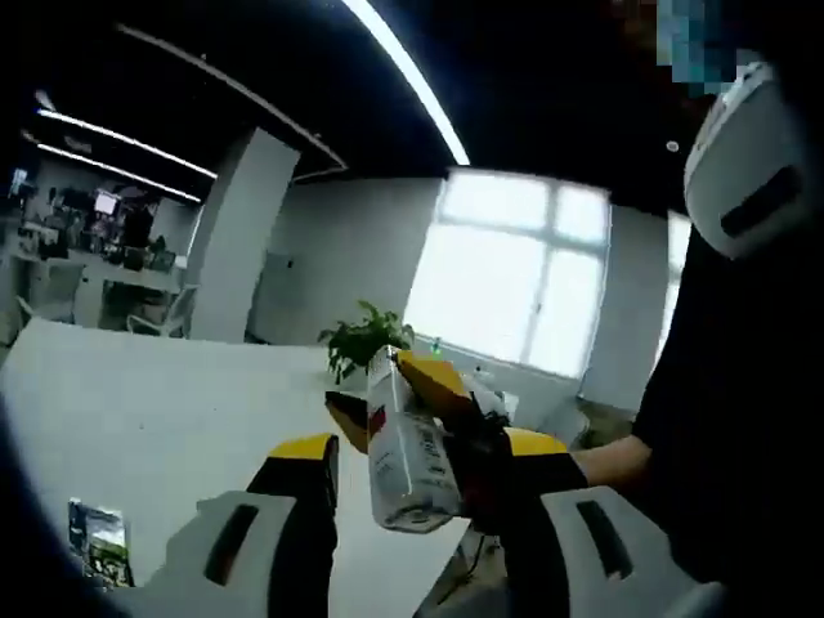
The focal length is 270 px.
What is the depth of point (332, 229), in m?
3.196
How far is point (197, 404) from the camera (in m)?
0.490
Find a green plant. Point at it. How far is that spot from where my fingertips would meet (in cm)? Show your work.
Where the fingertips would meet: pixel (412, 414), depth: about 12.4 cm
Green plant: pixel (353, 344), depth: about 101.4 cm
Forward = object depth - fingertip depth = 101.4 - 12.4 = 89.0 cm
Right of the fingertips: about -24.4 cm
Down from the fingertips: about 8.2 cm
Straight-line distance = sqrt(forward^2 + right^2 + down^2) = sqrt(89.0^2 + (-24.4)^2 + 8.2^2) = 92.6 cm
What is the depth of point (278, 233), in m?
3.579
